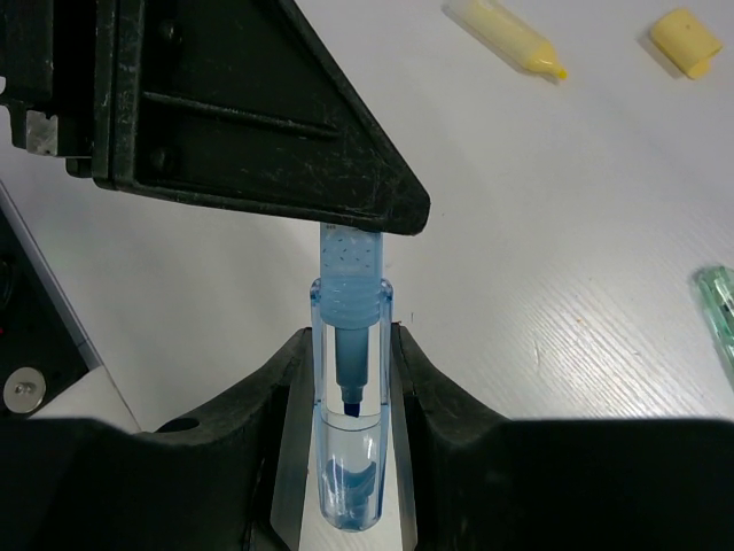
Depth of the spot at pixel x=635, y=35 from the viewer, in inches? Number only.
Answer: 12.0
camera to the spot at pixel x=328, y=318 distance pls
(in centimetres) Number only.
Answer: 13.8
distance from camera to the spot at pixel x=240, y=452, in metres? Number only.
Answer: 0.060
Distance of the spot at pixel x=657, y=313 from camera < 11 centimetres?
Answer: No
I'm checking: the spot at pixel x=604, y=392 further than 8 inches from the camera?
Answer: Yes
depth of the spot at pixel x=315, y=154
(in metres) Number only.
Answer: 0.125
